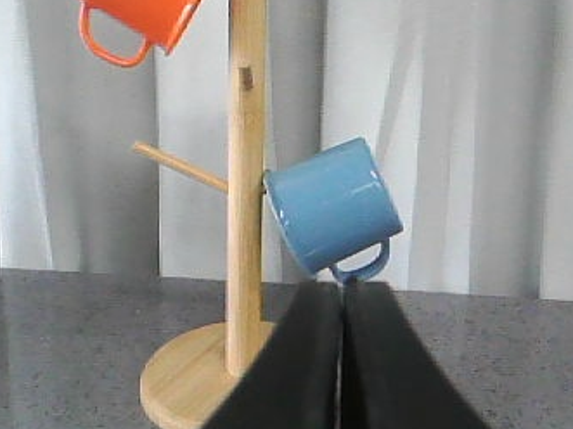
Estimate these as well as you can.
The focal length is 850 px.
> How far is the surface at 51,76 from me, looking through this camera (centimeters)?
Estimated at 67.2 cm.
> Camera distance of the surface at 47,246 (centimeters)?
About 73.5 cm.
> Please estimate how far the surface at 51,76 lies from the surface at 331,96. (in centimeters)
It's about 21.9 cm.
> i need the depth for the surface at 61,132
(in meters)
Close to 0.701 m.
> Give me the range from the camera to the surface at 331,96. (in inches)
The depth is 25.9 in.
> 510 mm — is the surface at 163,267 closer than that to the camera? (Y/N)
N.
